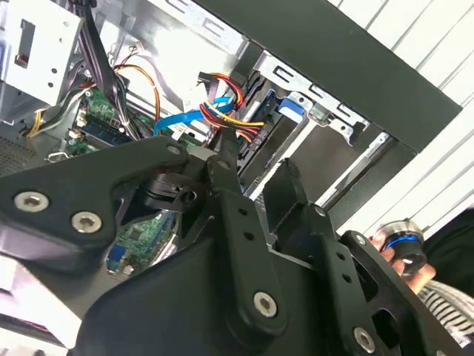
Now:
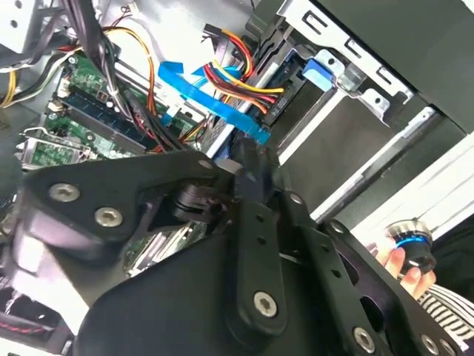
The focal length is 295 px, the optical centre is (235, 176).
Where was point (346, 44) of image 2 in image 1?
[310, 89]
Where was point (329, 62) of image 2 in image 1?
[300, 100]
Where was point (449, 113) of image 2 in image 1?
[399, 138]
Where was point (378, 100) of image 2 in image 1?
[343, 127]
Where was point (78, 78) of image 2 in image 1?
[94, 109]
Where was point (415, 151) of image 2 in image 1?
[376, 168]
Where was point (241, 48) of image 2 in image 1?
[232, 84]
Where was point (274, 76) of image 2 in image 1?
[257, 111]
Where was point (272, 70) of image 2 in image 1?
[255, 106]
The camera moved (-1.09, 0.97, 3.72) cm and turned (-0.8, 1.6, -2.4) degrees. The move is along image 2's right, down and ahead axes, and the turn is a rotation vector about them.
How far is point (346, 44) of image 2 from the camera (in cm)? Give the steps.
In image 1: (310, 89)
Lens distortion: small
Corrected for the turn = (310, 89) rotated by (0.8, -1.6, 2.4) degrees = (305, 88)
Disparity in y = 88 - 44 = 44 px
Pixels from centre = 88 - 176 = -88 px
Depth = (focal length * move down - pixels from centre * move ahead) / disparity = (295 * 0.97 - (-88) * 3.72) / 44 = (286.15 - (-327.36)) / 44 = 613.51 / 44 = 13.9 cm
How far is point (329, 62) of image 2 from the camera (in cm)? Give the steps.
In image 1: (300, 100)
Lens distortion: small
Corrected for the turn = (300, 100) rotated by (0.8, -1.6, 2.4) degrees = (295, 99)
Disparity in y = 99 - 62 = 37 px
Pixels from centre = 99 - 176 = -77 px
Depth = (focal length * move down - pixels from centre * move ahead) / disparity = (295 * 0.97 - (-77) * 3.72) / 37 = (286.15 - (-286.44)) / 37 = 572.59 / 37 = 15.5 cm
